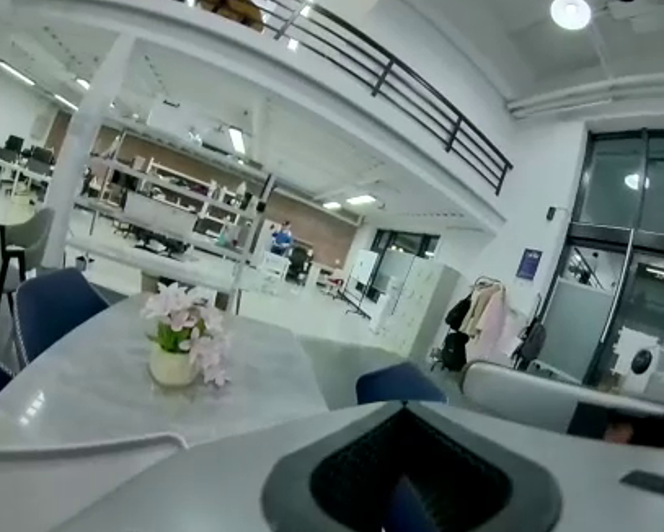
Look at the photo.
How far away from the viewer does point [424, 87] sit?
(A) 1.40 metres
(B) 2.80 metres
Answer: B
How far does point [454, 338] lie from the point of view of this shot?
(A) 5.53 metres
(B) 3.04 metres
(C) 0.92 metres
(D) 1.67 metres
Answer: B
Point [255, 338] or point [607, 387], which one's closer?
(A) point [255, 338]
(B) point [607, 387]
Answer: A
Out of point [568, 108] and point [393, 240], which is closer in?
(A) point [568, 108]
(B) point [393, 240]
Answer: A
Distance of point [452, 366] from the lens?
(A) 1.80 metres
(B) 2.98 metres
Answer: B
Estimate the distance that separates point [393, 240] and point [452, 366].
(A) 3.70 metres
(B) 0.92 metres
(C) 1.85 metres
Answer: A
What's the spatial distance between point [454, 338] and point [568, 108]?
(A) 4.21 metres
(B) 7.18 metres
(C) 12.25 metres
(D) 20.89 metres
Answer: A
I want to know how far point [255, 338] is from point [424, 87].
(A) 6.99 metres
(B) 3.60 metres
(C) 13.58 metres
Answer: B
